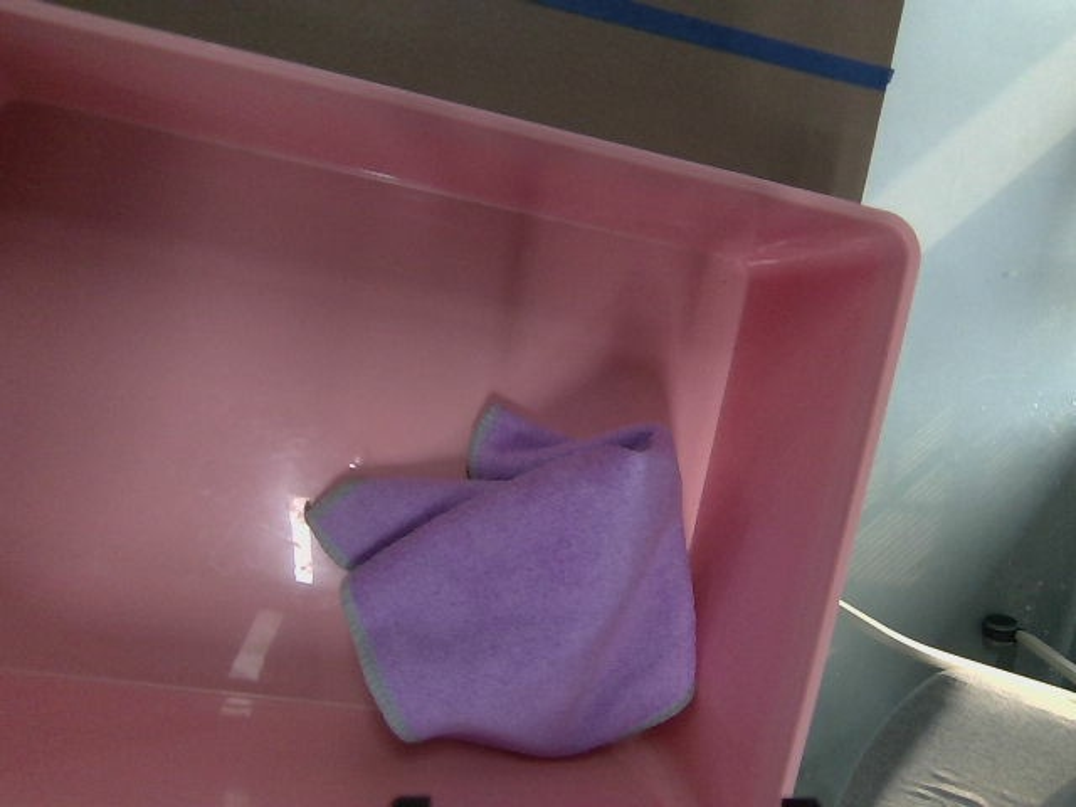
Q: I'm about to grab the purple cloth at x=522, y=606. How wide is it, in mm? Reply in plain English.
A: It's about 135 millimeters across.
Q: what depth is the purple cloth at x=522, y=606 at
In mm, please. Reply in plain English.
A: I'd say 291 millimeters.
